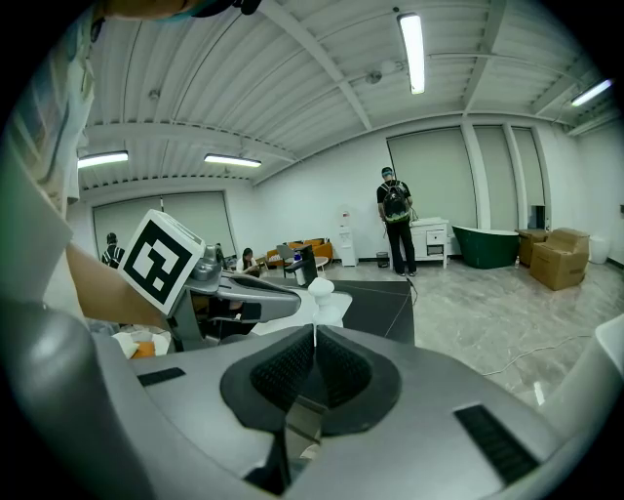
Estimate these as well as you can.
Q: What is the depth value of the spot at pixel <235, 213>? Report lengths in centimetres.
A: Depth: 414.0 centimetres.
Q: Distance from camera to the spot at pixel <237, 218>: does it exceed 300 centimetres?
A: Yes
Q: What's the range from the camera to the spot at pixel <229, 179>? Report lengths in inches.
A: Roughly 152.9 inches from the viewpoint.
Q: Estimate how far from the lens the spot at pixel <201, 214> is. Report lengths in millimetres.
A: 3474 millimetres.
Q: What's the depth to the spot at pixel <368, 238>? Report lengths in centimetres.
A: That's 323.2 centimetres.
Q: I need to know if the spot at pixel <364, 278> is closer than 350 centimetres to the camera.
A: Yes
